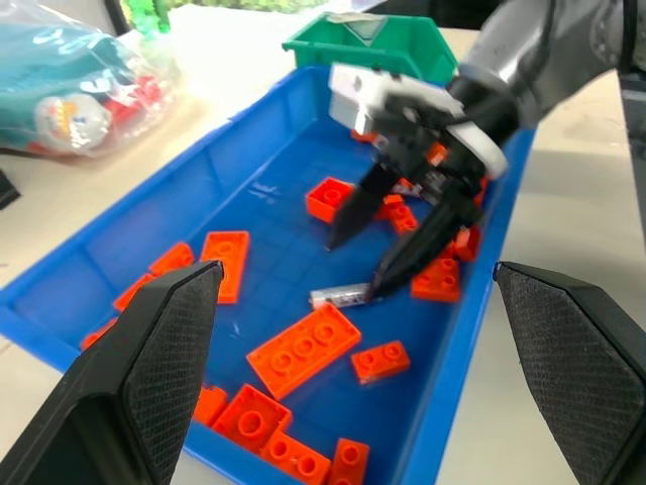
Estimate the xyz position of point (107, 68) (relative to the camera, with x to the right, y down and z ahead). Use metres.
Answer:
(-0.232, -0.191, 0.422)

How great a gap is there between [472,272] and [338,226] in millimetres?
103

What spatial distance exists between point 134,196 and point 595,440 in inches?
10.41

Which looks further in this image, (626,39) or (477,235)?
(477,235)

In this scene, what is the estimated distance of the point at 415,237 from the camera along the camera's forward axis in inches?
9.04

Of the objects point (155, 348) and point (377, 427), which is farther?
point (377, 427)

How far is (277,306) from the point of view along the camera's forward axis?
261 mm

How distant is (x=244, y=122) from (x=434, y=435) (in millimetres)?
279

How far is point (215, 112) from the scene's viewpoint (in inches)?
18.44

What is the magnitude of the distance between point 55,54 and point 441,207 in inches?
17.04

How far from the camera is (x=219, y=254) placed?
0.911 ft

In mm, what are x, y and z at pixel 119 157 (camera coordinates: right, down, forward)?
(-214, -93, 414)

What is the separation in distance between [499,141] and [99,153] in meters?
0.351

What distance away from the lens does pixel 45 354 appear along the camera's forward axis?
18.7 centimetres

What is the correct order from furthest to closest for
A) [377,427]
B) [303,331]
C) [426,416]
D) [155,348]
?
[303,331]
[377,427]
[426,416]
[155,348]

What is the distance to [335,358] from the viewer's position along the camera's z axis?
22.7 centimetres

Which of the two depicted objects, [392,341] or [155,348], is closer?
[155,348]

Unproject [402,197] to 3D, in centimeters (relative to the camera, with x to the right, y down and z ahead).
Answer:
(6.3, -3.9, 32.5)

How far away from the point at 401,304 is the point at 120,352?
21.1cm

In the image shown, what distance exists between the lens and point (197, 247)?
0.300 m

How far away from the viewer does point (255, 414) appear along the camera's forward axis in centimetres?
20.1

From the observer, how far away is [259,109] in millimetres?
350

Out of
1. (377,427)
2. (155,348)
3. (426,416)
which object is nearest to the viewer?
(155,348)
